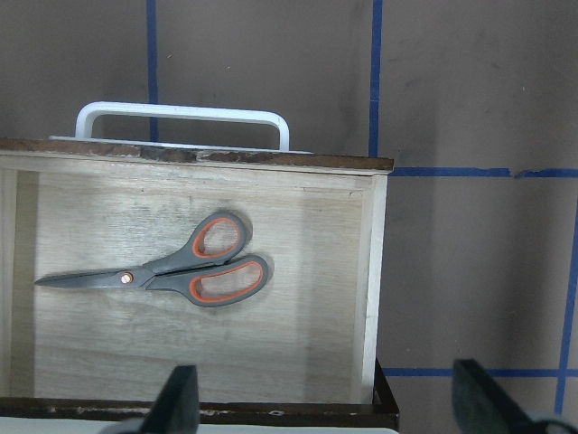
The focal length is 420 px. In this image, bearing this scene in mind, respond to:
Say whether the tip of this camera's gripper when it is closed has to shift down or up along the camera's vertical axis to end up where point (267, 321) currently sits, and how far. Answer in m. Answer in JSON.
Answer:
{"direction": "down", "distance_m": 0.036}

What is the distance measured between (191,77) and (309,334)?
0.996ft

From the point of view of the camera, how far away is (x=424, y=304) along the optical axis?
1.626 feet

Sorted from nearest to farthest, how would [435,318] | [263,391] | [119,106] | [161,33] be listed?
[119,106], [263,391], [161,33], [435,318]

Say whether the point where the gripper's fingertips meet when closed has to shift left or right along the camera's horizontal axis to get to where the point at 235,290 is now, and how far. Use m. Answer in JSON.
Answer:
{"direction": "left", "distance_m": 0.064}

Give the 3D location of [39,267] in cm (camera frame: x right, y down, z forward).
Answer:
(-22.8, 4.7, 37.1)

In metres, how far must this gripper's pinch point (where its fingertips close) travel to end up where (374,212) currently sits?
0.182

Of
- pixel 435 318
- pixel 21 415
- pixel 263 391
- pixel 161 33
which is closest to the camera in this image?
pixel 21 415

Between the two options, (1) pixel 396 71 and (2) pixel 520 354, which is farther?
(2) pixel 520 354

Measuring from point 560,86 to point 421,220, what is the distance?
213 mm

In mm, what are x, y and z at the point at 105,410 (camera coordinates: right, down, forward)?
(-132, 137, 289)

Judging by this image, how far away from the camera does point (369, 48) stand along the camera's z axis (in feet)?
1.505

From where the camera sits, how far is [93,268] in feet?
1.225

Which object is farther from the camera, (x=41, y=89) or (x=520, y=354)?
(x=520, y=354)

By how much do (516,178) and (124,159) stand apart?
1.361ft

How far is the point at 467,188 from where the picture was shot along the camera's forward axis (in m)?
0.478

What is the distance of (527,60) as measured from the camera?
459 mm

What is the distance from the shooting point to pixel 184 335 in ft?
1.227

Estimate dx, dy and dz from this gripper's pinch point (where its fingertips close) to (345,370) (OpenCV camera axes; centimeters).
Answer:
(3.5, 8.0, 21.6)

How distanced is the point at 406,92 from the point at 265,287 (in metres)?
0.267

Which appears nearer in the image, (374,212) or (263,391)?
(374,212)

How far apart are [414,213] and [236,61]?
264 mm

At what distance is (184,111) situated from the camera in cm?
33.5

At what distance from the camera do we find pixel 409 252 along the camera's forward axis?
48.8 cm

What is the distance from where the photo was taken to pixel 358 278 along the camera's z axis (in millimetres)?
368

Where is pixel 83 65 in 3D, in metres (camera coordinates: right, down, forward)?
(-0.234, -0.165, 0.461)

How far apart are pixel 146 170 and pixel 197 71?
0.608 feet
